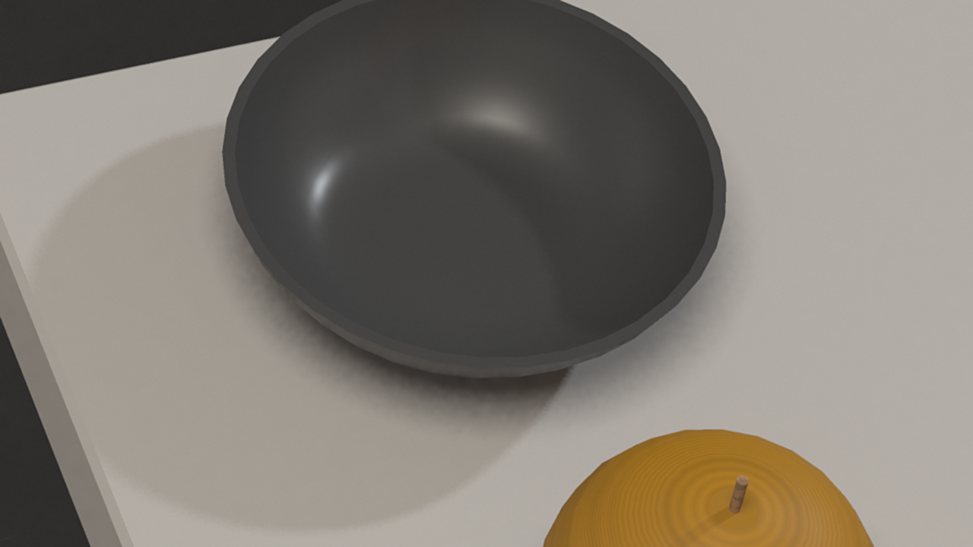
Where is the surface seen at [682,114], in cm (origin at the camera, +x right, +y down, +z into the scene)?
(4.7, -3.8, 97.9)

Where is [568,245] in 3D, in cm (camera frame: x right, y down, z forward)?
(2.0, -0.7, 98.2)

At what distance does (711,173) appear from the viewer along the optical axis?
966 mm

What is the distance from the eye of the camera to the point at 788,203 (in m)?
1.004

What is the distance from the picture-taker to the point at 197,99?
1002 millimetres

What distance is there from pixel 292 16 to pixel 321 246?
0.240m

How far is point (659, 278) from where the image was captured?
3.153 ft

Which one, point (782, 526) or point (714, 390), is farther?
point (714, 390)

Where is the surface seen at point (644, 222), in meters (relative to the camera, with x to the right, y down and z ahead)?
(0.038, -0.012, 0.979)

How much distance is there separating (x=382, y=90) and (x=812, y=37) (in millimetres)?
118

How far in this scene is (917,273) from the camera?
0.995m

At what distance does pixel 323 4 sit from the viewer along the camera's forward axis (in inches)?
47.26

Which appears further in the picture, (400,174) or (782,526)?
(400,174)

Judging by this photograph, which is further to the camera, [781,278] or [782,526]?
[781,278]

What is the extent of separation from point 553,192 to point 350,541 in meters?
0.115

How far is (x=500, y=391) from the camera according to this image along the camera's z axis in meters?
0.956

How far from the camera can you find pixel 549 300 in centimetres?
97.0

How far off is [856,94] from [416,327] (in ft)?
0.465

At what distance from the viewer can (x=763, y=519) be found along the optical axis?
85.6cm

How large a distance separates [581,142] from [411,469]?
10.3cm

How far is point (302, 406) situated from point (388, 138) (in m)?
0.082
